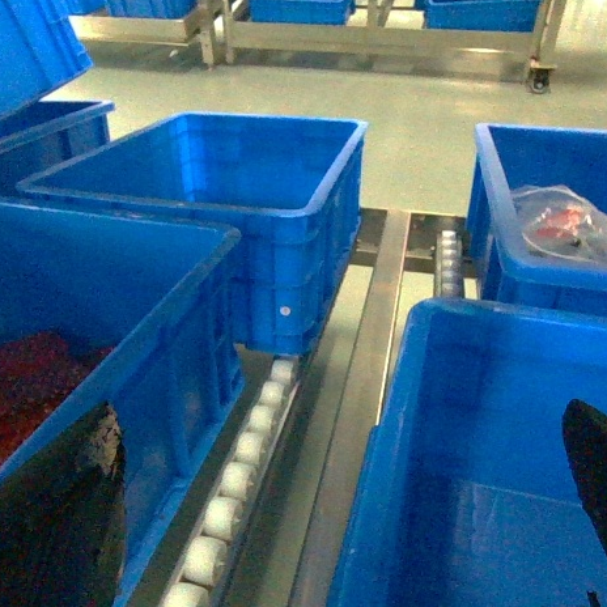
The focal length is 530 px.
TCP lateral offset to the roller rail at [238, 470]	left: 5.6 centimetres
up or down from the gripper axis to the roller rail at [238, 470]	down
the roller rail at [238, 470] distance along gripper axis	24.2 centimetres
